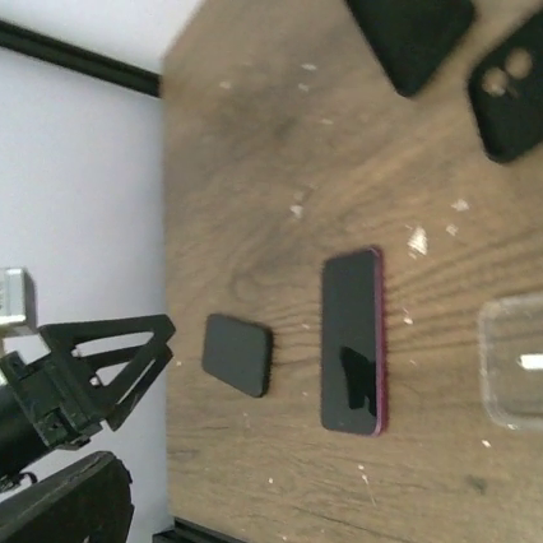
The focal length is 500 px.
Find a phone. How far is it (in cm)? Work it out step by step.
Location: (353, 360)
Edges: (353, 253), (353, 432)
Size in pixels = 432 - 253 = 179 px
Physical size ~ 14.5 cm
Depth = focal length * physical size / size in pixels = 500 * 14.5 / 179 = 40.5 cm
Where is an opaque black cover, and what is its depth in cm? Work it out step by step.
Location: (237, 353)
Edges: (233, 386), (241, 322)
Size in pixels = sqrt((241 - 233)**2 + (386 - 322)**2) = 64 px
Physical size ~ 7.1 cm
Depth = focal length * physical size / size in pixels = 500 * 7.1 / 64 = 55.5 cm
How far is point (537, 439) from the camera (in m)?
0.287
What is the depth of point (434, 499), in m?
0.341
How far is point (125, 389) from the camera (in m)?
0.315
